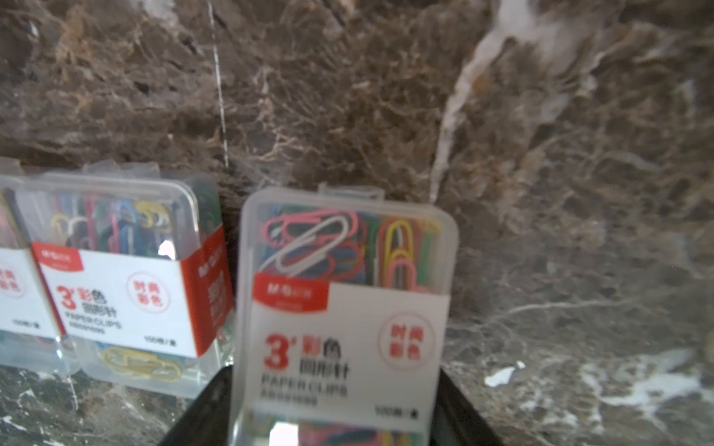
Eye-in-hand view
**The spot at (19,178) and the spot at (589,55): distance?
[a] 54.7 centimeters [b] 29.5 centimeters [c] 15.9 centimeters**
c

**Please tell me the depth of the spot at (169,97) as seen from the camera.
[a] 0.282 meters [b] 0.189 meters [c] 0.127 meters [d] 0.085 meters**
d

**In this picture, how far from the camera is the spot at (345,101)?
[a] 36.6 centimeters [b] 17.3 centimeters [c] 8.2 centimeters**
c

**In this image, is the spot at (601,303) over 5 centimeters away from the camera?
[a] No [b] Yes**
b

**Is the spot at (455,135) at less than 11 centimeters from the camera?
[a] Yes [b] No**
a

